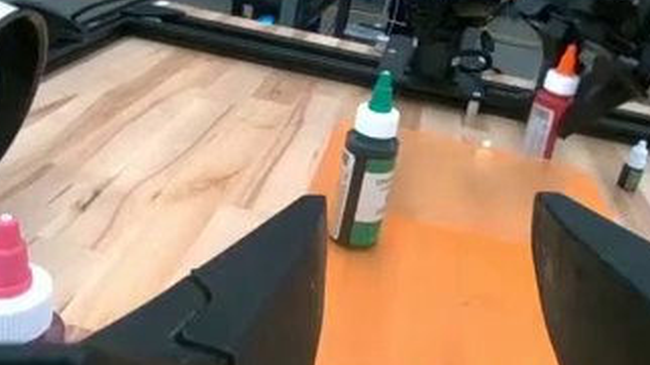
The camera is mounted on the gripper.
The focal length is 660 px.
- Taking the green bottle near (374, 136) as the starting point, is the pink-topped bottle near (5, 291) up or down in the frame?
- down
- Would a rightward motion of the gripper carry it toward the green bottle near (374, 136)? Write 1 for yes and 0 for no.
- 0
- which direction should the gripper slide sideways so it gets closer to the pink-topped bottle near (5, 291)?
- left
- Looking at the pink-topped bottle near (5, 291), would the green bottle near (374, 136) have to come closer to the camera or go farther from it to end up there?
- closer
